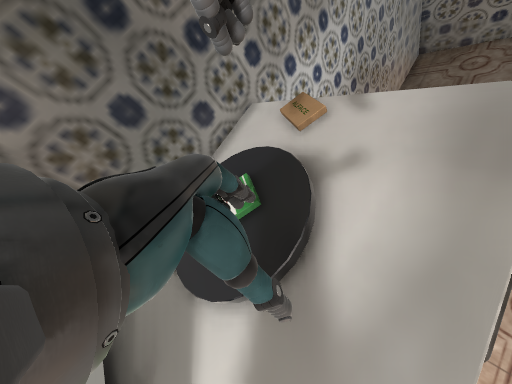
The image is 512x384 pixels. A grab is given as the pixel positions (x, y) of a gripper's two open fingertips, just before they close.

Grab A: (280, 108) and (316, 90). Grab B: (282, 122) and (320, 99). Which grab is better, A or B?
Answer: B

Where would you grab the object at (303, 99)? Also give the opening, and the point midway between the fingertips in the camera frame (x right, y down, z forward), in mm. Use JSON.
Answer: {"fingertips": [[285, 125], [320, 98]], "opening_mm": 82, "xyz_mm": [92, -159, 374]}

